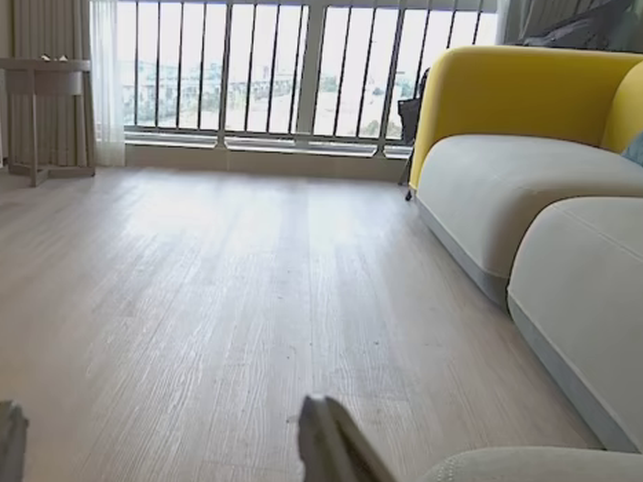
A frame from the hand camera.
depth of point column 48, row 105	3227 millimeters
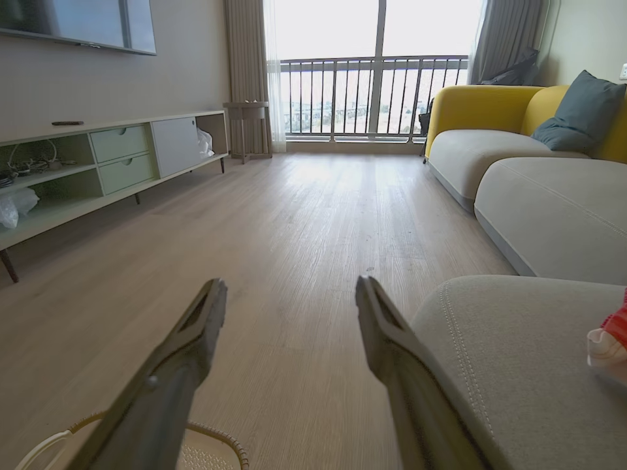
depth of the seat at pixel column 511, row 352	353 millimeters
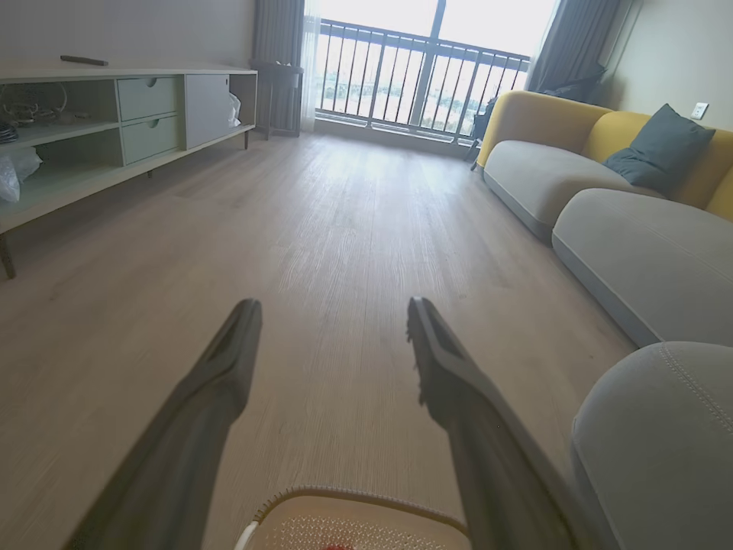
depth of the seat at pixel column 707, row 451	445 millimeters
